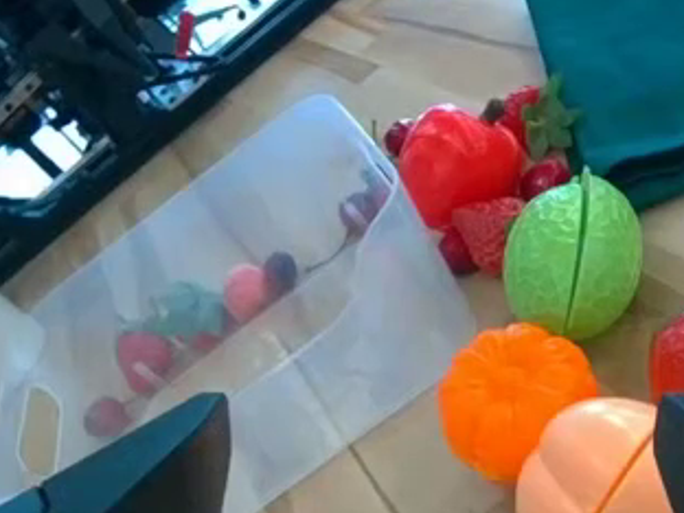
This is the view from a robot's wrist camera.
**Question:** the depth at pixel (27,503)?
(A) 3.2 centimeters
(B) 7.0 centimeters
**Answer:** B

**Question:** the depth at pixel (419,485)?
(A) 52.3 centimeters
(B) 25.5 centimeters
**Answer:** B

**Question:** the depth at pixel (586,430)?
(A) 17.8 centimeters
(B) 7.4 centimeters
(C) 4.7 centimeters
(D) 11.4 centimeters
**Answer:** A

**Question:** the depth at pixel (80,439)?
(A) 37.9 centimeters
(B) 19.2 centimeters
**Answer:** A

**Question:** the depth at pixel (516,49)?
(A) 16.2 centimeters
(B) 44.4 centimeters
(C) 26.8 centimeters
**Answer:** B

